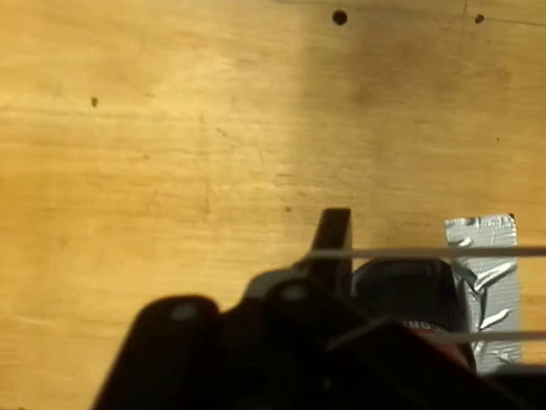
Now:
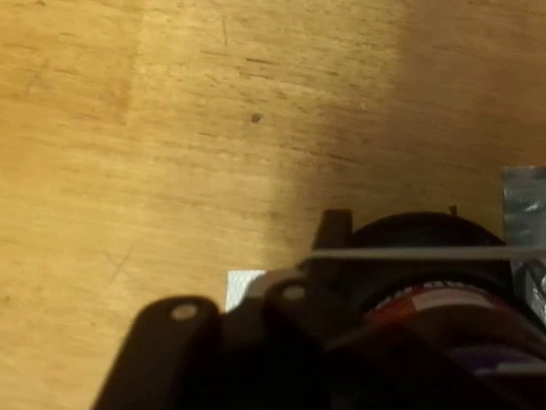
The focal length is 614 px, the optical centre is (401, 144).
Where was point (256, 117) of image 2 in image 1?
[288, 209]
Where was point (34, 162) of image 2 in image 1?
[160, 250]
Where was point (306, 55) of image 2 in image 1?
[314, 168]
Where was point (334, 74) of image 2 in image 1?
[334, 177]
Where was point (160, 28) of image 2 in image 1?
[221, 162]
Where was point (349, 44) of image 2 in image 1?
[340, 157]
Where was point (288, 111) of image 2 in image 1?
[308, 203]
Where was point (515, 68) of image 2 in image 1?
[447, 159]
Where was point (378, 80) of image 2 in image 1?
[361, 178]
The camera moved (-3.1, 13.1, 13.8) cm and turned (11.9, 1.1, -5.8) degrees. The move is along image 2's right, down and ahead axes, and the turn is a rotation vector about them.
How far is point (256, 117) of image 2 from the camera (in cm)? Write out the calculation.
Match in image 1: (288, 209)
Lens distortion: small
Corrected for the turn = (288, 209) rotated by (-11.9, -1.1, 5.8) degrees = (258, 330)
Disparity in y = 330 - 117 = 213 px
Pixels from centre = 330 - 144 = 186 px
Depth = (focal length · move down - pixels from centre · move ahead) / disparity = (614 · 13.1 - 186 · 13.8) / 213 = (8043.4 - 2566.8) / 213 = 5476.6 / 213 = 25.7 cm
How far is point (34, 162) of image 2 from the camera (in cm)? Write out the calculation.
Match in image 1: (160, 250)
Lens distortion: small
Corrected for the turn = (160, 250) rotated by (-11.9, -1.1, 5.8) degrees = (115, 362)
Disparity in y = 362 - 162 = 200 px
Pixels from centre = 362 - 144 = 218 px
Depth = (focal length · move down - pixels from centre · move ahead) / disparity = (614 · 13.1 - 218 · 13.8) / 200 = (8043.4 - 3008.4) / 200 = 5035 / 200 = 25.2 cm
